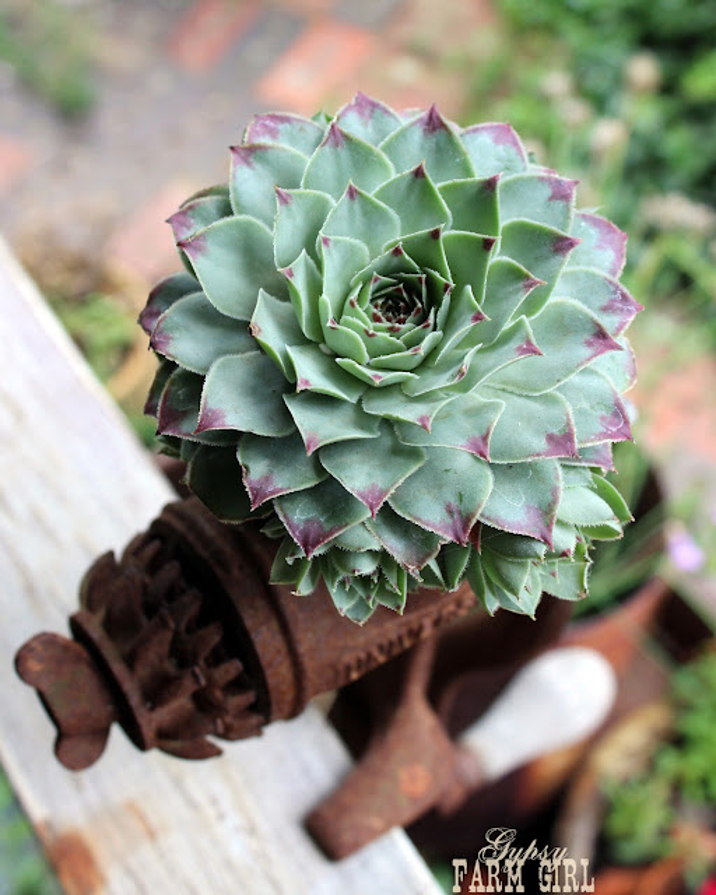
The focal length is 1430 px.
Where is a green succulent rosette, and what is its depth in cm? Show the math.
Position in the image: (396, 358)
Opposite edges: (249, 127), (564, 597)
Size in pixels = √((564 - 249)² + (597 - 127)²) = 566 px
Actual size ≈ 14.4 cm
Distance from the camera = focal length · actual size / size in pixels = 1430 · 14.4 / 566 = 36.4 cm
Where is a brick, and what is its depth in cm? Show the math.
Position in the image: (315, 66)
Opposite edges: (265, 101), (365, 30)
Size in pixels = √((365 - 265)² + (101 - 30)²) = 123 px
Actual size ≈ 12.1 cm
Distance from the camera = focal length · actual size / size in pixels = 1430 · 12.1 / 123 = 140.7 cm
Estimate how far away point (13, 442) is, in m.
0.512
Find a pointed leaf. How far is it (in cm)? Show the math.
Position in the image: (558, 348)
Opposite edges: (506, 388), (596, 318)
Size in pixels = √((596 - 506)² + (388 - 318)²) = 114 px
Actual size ≈ 2.9 cm
Distance from the camera = focal length · actual size / size in pixels = 1430 · 2.9 / 114 = 36.4 cm
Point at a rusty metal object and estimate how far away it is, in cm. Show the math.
Position in the image: (204, 642)
Opposite edges: (20, 671), (473, 600)
Size in pixels = √((473 - 20)² + (671 - 600)²) = 459 px
Actual size ≈ 13.0 cm
Distance from the camera = focal length · actual size / size in pixels = 1430 · 13.0 / 459 = 40.5 cm
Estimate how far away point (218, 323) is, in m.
0.375
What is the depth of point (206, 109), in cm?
136.5
